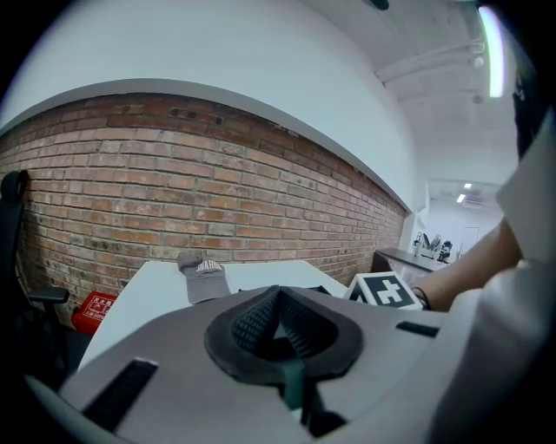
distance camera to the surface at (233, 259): 0.58 meters
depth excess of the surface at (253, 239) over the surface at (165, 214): 0.19 meters
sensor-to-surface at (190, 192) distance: 0.46 meters
